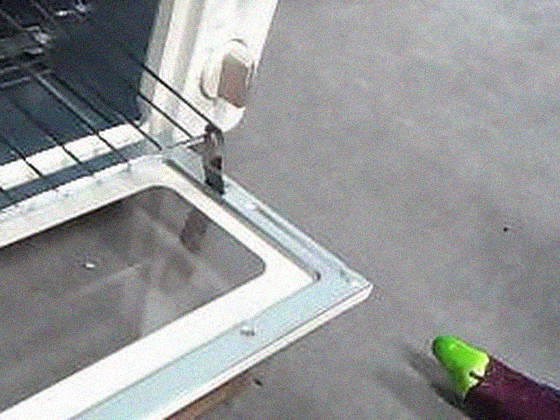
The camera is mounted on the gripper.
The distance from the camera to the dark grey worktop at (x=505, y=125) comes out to 785 millimeters.
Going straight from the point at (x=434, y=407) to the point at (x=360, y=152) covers 231 millimeters.
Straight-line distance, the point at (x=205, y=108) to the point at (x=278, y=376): 173 millimeters.
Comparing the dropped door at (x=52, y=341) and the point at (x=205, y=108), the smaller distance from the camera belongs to the dropped door at (x=52, y=341).
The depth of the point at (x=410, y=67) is 818 millimeters.
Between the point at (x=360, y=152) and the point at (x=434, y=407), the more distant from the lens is the point at (x=360, y=152).
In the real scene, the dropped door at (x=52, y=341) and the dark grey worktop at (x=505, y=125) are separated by 432 millimeters, point to point.
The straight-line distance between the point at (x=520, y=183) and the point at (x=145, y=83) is 300 millimeters.
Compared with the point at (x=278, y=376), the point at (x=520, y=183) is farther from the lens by 211 millimeters.
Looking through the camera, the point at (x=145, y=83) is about 562 millimeters away.
